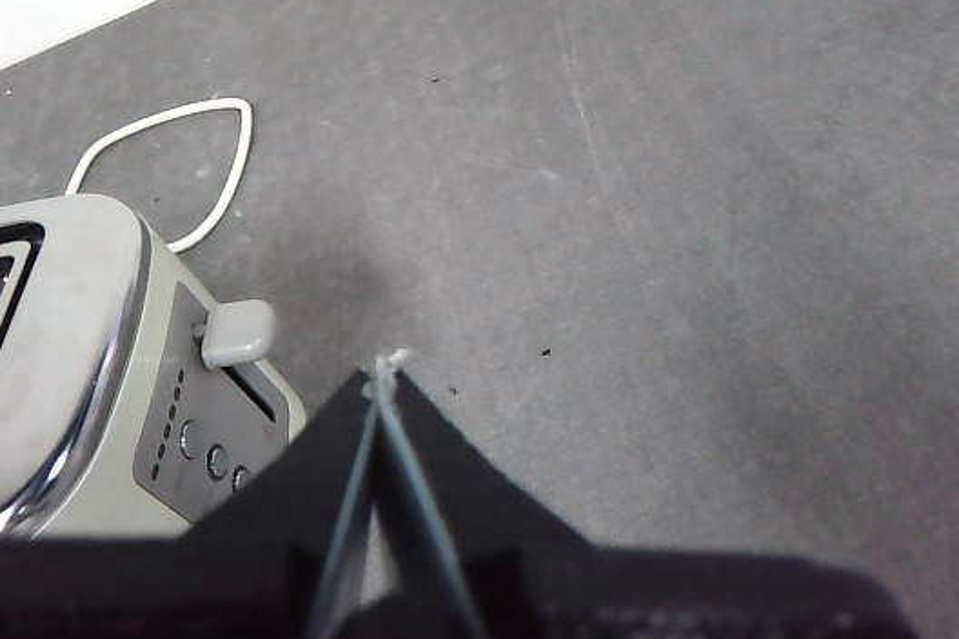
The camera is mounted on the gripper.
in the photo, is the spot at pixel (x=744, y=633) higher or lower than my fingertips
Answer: lower
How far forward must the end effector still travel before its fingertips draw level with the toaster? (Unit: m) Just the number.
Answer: 0.128
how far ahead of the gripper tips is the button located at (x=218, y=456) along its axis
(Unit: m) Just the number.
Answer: 0.154
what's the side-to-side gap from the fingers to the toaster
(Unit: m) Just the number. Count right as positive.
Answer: -0.126
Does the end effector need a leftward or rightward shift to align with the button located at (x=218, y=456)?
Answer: left
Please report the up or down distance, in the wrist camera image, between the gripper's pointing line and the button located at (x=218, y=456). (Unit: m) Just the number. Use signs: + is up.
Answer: -0.130
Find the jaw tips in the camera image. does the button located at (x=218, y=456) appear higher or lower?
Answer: lower
